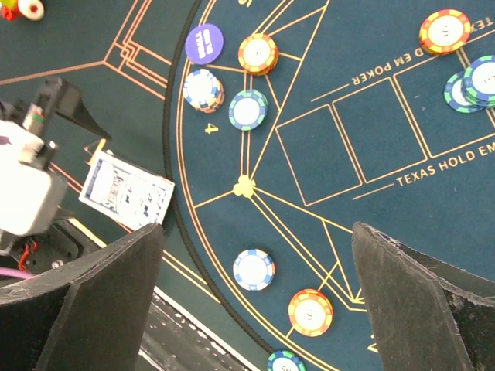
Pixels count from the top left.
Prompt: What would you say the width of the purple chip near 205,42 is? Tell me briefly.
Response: Approximately 1.8 inches.

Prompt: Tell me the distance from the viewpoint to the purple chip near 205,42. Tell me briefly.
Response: I'd estimate 15.0 inches.

